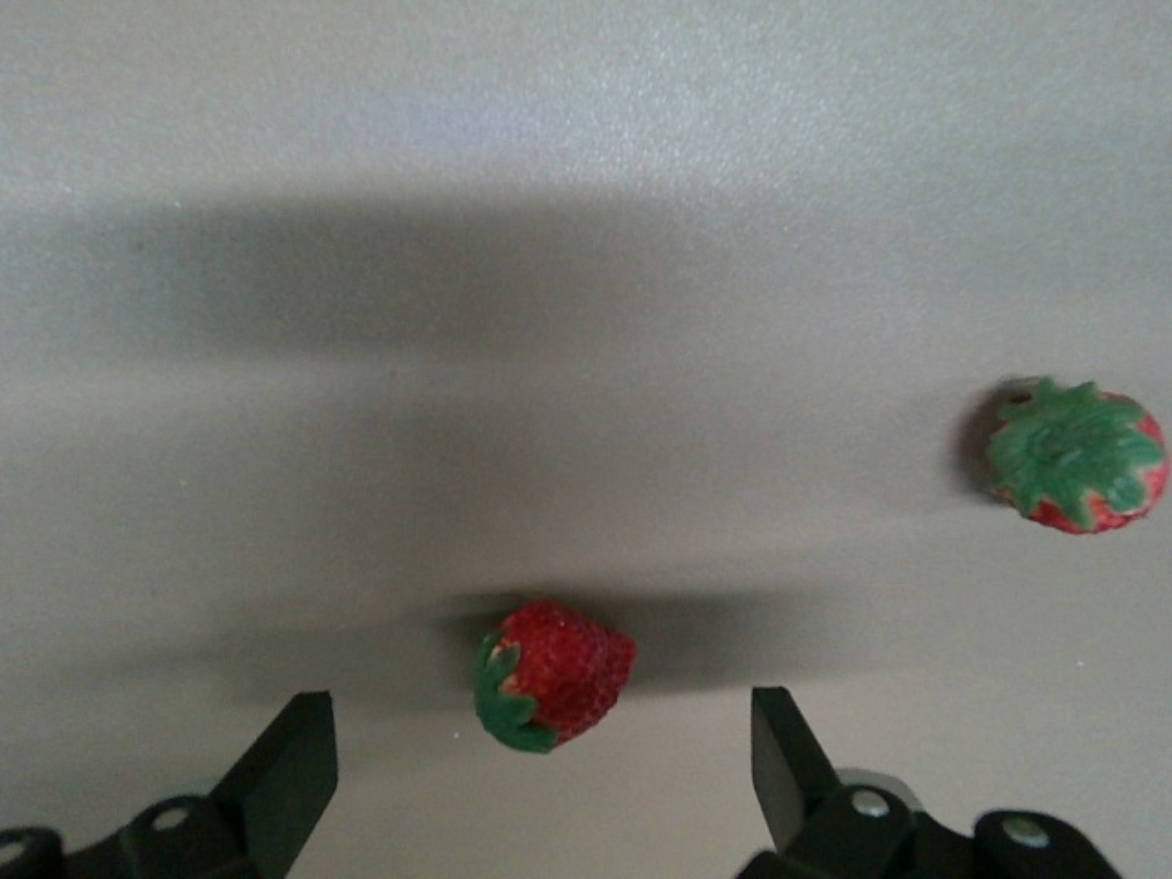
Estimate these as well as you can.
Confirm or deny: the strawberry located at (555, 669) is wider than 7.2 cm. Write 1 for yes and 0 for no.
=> 0
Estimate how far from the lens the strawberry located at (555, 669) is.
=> It's about 5.8 in away.
